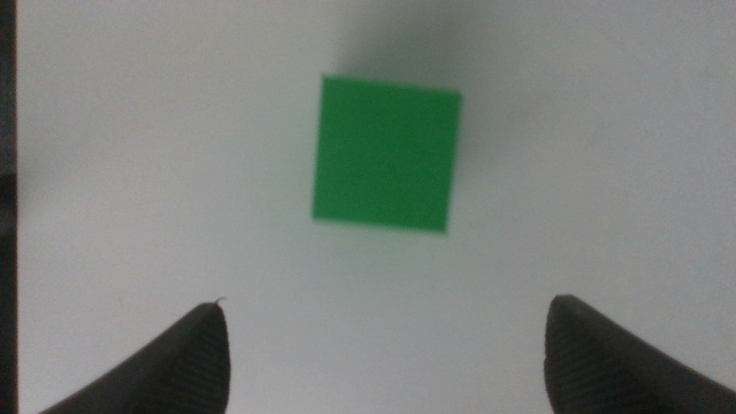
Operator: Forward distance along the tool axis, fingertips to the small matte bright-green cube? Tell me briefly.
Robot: 7.7 cm ahead.
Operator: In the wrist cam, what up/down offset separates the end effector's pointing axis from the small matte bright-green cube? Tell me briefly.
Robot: 3.2 cm up in the tool frame.
